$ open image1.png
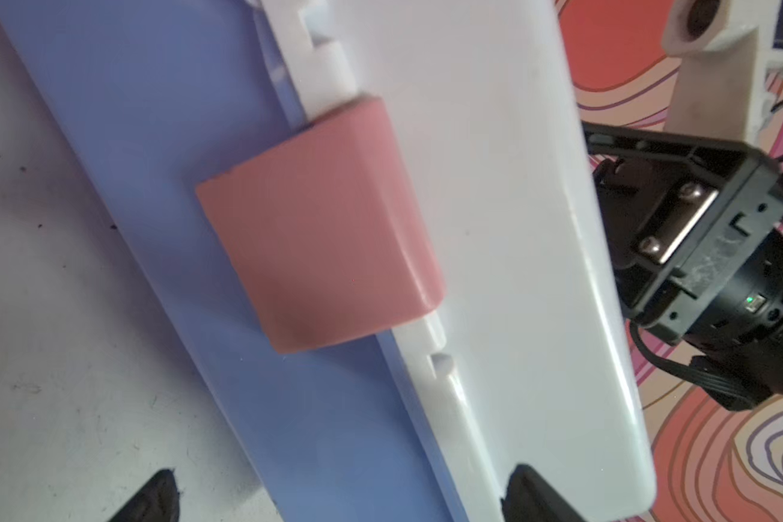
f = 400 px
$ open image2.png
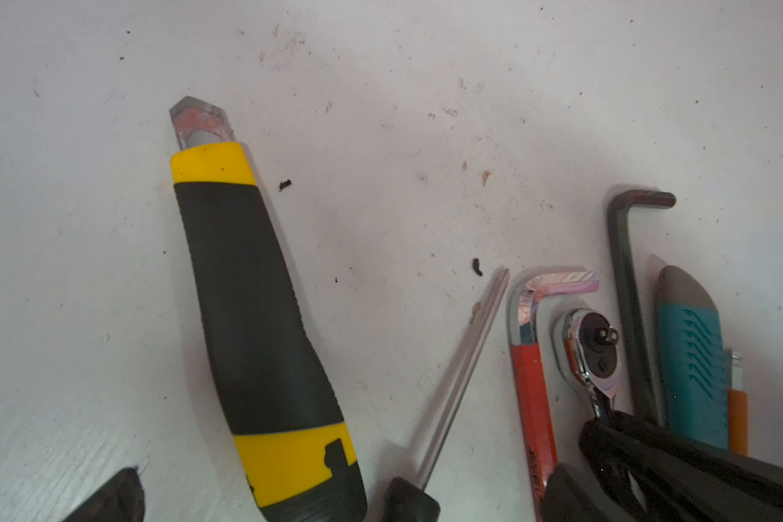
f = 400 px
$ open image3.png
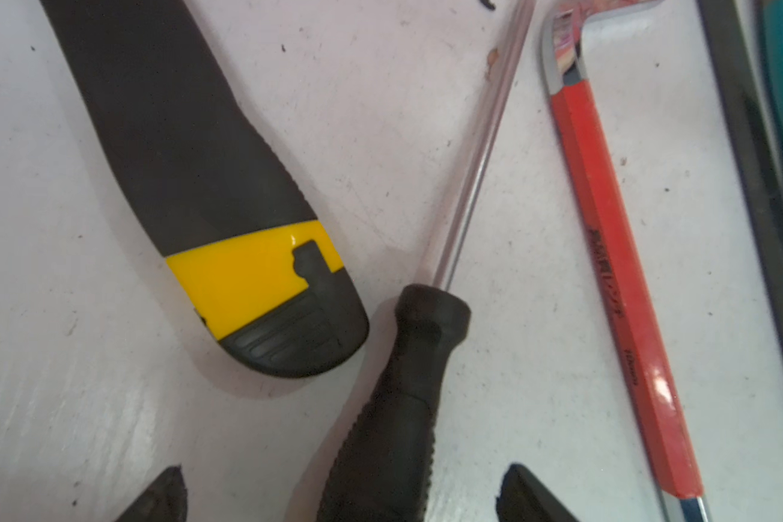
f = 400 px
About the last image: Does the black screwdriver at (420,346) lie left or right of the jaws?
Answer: Right
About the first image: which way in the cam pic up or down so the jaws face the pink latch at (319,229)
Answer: Up
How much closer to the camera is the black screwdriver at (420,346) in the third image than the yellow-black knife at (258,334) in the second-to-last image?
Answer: 0.036 m
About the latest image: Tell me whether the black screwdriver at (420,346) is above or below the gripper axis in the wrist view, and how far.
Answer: 0.022 m up
